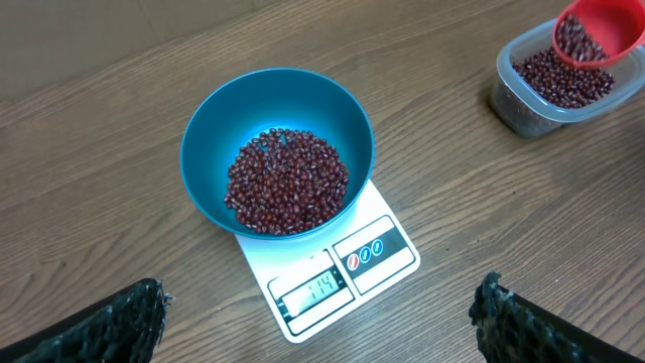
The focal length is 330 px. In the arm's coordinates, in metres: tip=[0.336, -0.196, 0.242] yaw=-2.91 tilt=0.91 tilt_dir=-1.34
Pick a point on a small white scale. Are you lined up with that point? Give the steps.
Small white scale: at (347, 277)
Where the gripper would land if lowered vertically: (320, 326)
Error right in the picture: about 0.025 m
Error up in the picture: about 0.044 m
Picture right, in the arm's axes = (cos(yaw), sin(yaw)) = (cos(-2.91), sin(-2.91)) = (-0.973, -0.230)
Picture up, in the arm's axes = (-sin(yaw), cos(yaw)) = (0.230, -0.973)
Move = error right * picture right + error up * picture up = 0.025 * (-0.973, -0.230) + 0.044 * (0.230, -0.973) = (-0.014, -0.049) m
Goal = tip + move = (0.336, -0.196) + (-0.014, -0.049) = (0.322, -0.245) m
Distance to move = sqrt((-0.014)^2 + (-0.049)^2) = 0.051 m
Lined up (within 0.02 m)? 0.051 >= 0.02, so no
